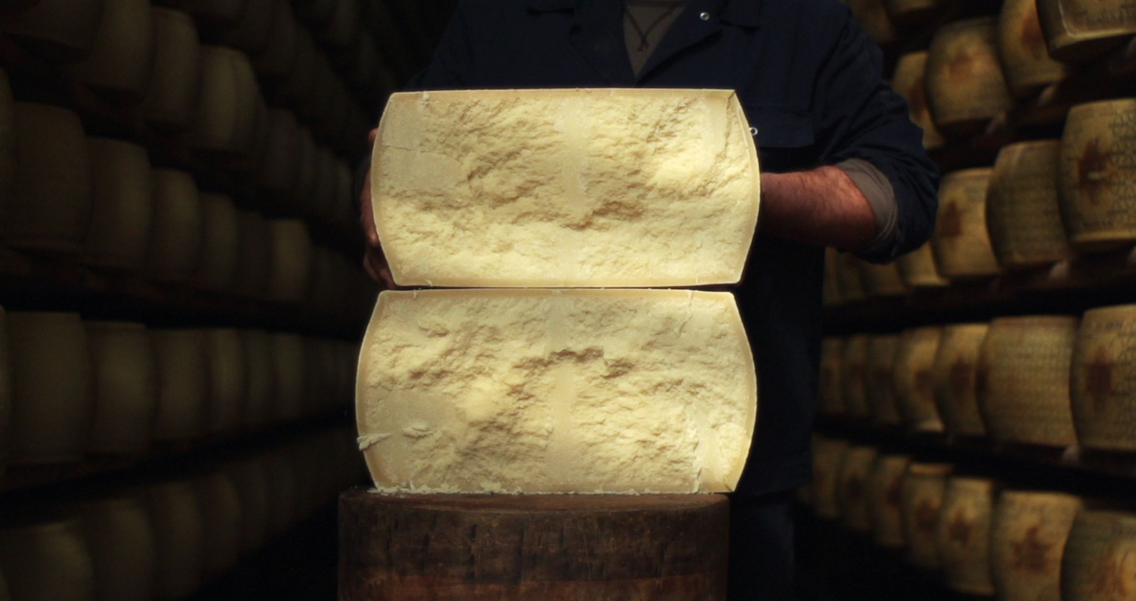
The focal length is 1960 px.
From the camera's viewpoint, the closer of the spot at (586, 303) and the spot at (32, 370) is the spot at (586, 303).
The lower cheese half at (557, 391) sits 2.12 m from the camera.
Between the lower cheese half at (557, 391) and the spot at (710, 434), the distance is 0.17 m.
The estimated depth of the spot at (614, 344) from the camera is 2.11 m.
The estimated depth of the spot at (710, 434) from the camera is 2.11 m.
In the real scene, the spot at (586, 303) and the spot at (32, 370) are separated by 0.99 m, point to point.
